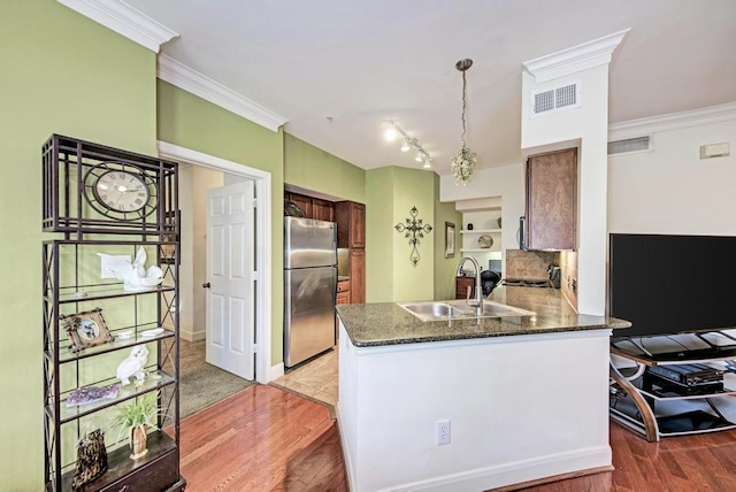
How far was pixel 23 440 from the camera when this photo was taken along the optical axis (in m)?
1.38

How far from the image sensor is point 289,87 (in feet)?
7.87

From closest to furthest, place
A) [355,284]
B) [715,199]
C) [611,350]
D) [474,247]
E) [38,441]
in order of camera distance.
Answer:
1. [38,441]
2. [611,350]
3. [715,199]
4. [355,284]
5. [474,247]

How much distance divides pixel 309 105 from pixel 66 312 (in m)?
2.22

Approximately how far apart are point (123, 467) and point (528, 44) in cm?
319

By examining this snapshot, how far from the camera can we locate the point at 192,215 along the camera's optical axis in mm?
4324

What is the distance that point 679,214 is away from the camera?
2885 mm

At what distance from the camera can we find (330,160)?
4035 mm

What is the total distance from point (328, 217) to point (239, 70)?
2.64 meters

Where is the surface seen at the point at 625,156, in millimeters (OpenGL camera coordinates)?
(2671, 926, -3121)

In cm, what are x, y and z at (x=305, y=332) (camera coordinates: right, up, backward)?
(-72, -99, -344)

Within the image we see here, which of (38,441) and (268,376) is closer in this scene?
(38,441)

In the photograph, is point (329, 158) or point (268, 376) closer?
point (268, 376)

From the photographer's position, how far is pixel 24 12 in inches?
54.0

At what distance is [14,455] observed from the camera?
136 cm

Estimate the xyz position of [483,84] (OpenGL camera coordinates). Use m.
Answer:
(0.89, 1.25, -2.32)

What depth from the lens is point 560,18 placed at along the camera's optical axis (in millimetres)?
1645

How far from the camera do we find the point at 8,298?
4.39 ft

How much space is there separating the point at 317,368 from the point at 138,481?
199 centimetres

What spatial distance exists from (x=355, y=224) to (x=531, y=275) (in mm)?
2683

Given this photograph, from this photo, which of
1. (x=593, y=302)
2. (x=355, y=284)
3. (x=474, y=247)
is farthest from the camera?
(x=474, y=247)

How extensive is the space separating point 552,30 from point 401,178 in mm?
3022

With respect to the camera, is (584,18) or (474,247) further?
(474,247)
